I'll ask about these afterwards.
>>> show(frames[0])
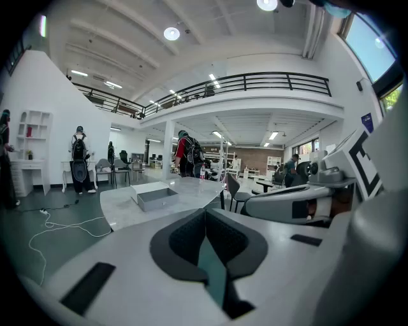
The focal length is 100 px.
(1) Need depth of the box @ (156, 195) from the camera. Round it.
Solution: About 2 feet
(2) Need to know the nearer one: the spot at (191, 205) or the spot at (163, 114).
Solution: The spot at (191, 205)
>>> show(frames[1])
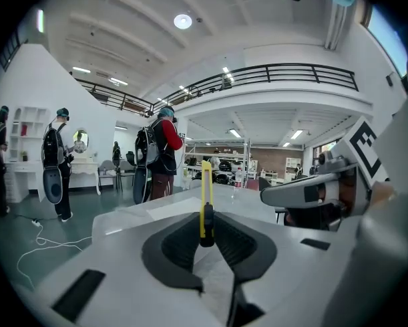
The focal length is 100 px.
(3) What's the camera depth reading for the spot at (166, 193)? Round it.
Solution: About 4 feet
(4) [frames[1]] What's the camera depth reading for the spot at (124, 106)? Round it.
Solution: About 11 feet
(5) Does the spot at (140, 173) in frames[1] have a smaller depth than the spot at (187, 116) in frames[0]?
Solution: Yes
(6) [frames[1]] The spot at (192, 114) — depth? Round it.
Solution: About 10 feet
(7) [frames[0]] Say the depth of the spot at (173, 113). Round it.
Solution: About 10 feet
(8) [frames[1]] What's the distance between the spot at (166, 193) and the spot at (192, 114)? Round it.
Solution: About 8 feet
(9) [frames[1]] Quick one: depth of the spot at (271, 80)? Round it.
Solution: About 6 feet
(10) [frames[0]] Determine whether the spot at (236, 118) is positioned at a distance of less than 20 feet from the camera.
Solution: Yes
